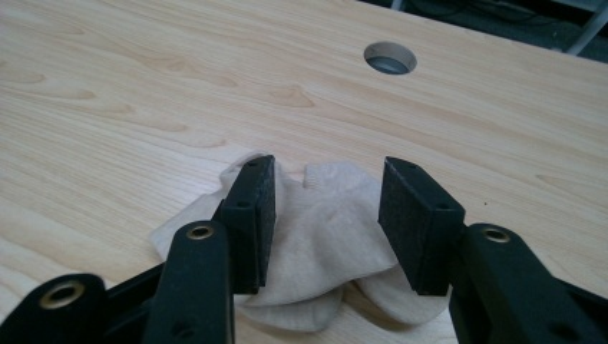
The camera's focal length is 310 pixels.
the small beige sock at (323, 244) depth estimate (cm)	15.7
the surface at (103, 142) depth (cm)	22.1
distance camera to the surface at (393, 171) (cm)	9.5
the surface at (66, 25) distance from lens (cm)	29.3
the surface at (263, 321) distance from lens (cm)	15.6
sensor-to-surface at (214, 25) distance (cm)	30.6
